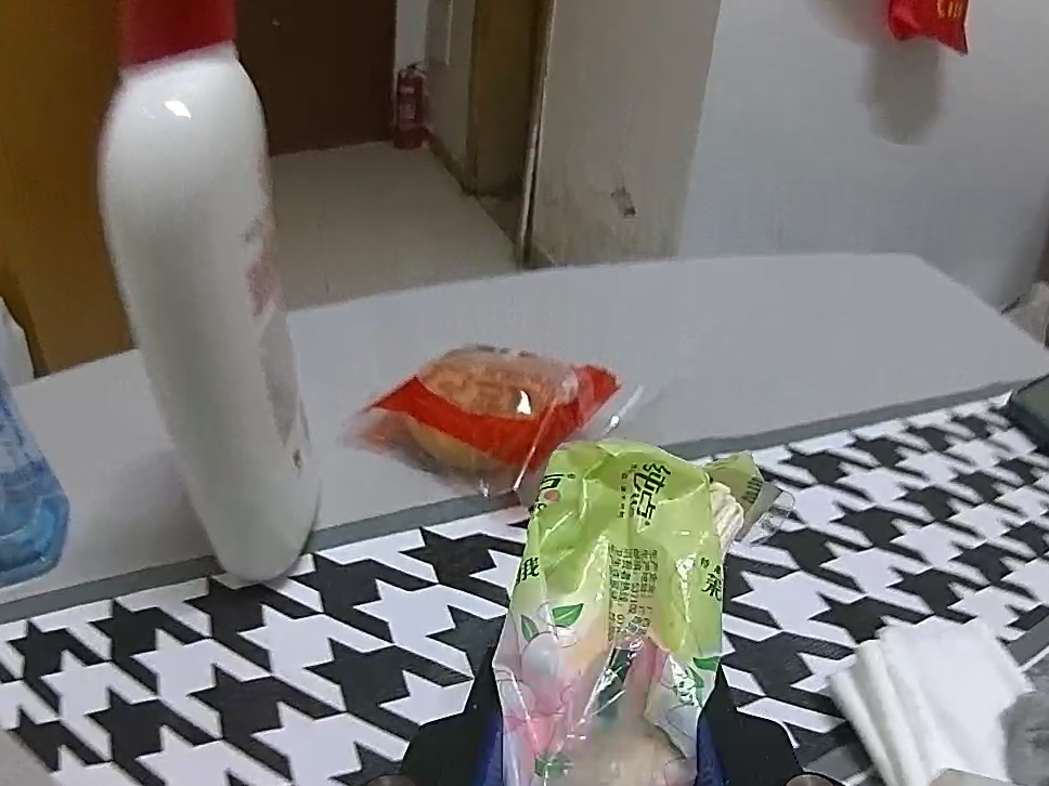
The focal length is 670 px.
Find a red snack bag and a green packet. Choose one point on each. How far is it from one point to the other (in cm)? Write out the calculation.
Red snack bag: pixel (484, 411), depth ≈ 23.1 cm
Green packet: pixel (620, 606), depth ≈ 10.8 cm
Offset in the image plane ≈ 6.4 cm
Depth offset = 23.1 − 10.8 = 12.3 cm
Distance = √(offset in the image plane² + depth offset²) = √(6.4² + 12.3²) = 13.9 cm
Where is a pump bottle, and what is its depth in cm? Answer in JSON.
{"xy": [203, 303], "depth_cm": 12.7}
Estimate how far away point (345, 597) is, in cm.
19.4
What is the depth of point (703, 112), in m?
1.072
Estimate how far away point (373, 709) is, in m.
0.169
